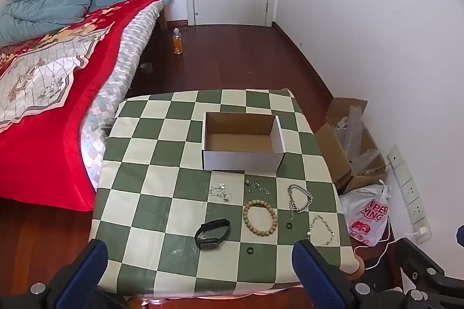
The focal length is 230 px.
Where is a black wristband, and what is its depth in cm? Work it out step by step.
Pixel: (212, 234)
Edges: (210, 220), (215, 248)
Size in pixels = sqrt((215 - 210)^2 + (248 - 220)^2) = 28 px
True size: about 5.6 cm
Depth = focal length * true size / size in pixels = 230 * 5.6 / 28 = 46.0 cm
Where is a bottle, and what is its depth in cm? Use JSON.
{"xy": [177, 42], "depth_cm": 161.8}
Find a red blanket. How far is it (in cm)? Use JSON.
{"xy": [25, 132], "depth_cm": 55.6}
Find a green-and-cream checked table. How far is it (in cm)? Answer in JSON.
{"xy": [160, 161], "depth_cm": 54.1}
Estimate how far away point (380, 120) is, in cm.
81.0
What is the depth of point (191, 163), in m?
0.53
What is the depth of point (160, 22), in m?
1.99
